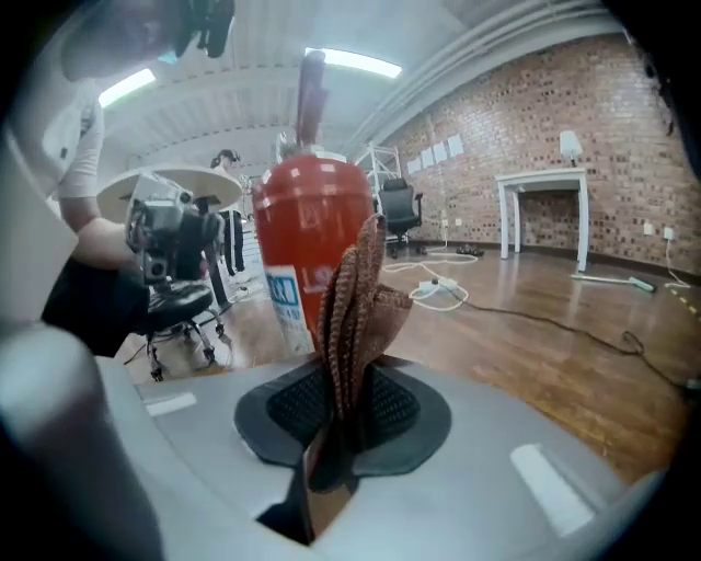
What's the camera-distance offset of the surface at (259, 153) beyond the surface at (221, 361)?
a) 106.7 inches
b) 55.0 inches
a

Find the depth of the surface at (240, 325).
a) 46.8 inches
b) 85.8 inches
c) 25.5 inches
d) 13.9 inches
c

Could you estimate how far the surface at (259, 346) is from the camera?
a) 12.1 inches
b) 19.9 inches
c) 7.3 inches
b

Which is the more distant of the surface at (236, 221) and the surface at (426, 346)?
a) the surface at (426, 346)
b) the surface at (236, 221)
b

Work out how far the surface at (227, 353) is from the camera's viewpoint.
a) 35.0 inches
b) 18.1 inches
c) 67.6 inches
b

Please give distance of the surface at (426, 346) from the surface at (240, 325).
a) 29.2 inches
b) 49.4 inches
a

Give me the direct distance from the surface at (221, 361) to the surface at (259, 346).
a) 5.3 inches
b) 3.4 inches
a

